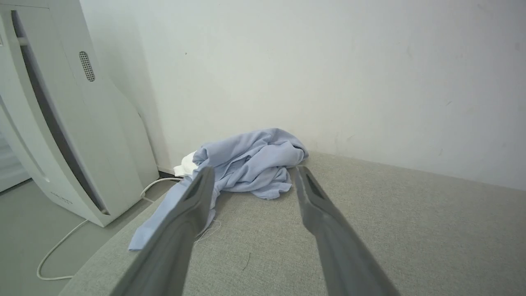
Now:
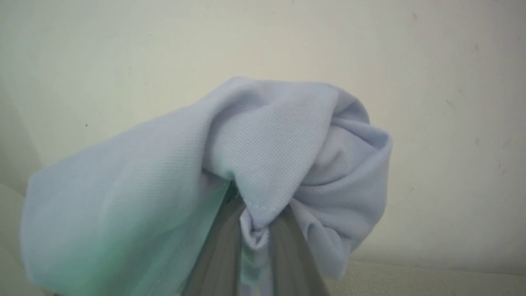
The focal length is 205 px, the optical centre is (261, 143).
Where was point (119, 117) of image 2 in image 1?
[197, 50]
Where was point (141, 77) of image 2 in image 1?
[214, 15]
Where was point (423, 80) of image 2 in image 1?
out of view
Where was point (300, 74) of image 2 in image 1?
out of view
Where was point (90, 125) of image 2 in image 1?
[177, 60]
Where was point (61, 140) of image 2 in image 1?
[157, 75]
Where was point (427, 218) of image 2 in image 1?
[454, 122]
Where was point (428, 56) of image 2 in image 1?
out of view
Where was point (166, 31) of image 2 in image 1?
out of view
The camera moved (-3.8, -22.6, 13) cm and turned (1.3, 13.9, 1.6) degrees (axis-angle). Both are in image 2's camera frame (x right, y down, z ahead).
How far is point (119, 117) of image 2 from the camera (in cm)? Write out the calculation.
Same point in image 1: (197, 50)
Lens distortion: small
Corrected for the turn = (197, 50) rotated by (-1.3, -13.9, -1.6) degrees = (135, 48)
Shift in y = 48 − 117 = -69 px
Pixels from centre = 48 − 143 = -95 px
Depth = (focal length × move down − pixels from centre × move ahead) / shift = (205 × (-22.6) − (-95) × 13) / (-69) = (-4633 − (-1235)) / (-69) = -3398 / (-69) = 49.2 cm
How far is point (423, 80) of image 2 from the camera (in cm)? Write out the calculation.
Same point in image 1: out of view, so can't triangulate
Depth ≈ 34.9 cm
